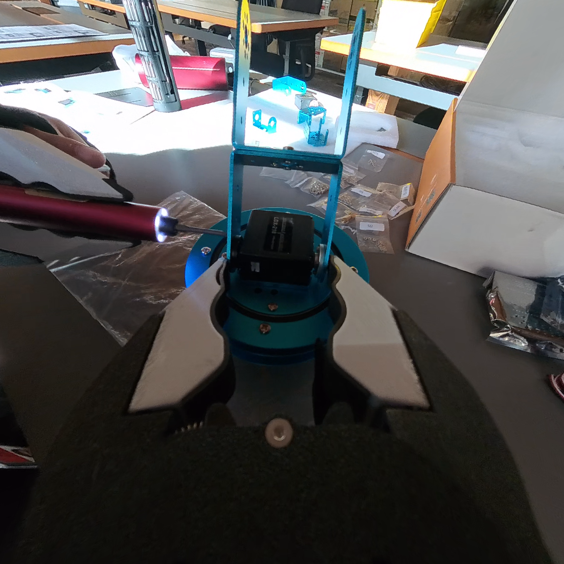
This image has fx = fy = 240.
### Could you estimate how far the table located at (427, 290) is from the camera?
approximately 24.5 cm

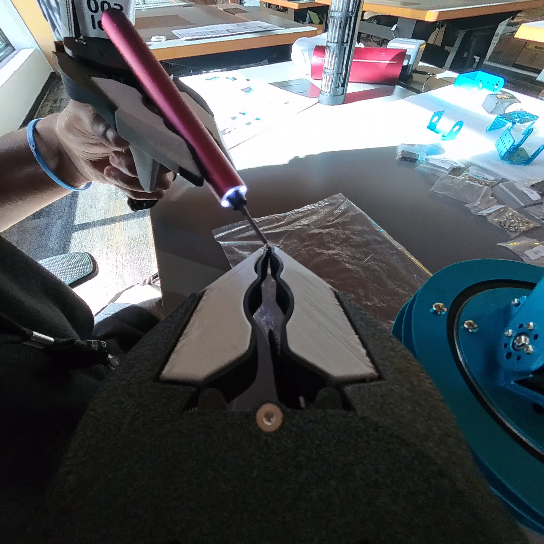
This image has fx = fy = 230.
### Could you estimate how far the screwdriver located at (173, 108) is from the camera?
approximately 14.6 cm

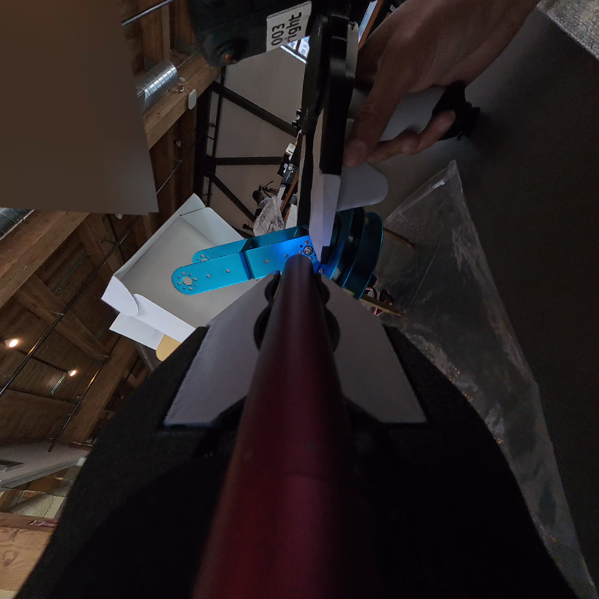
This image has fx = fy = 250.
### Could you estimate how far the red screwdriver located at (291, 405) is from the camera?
approximately 5.3 cm

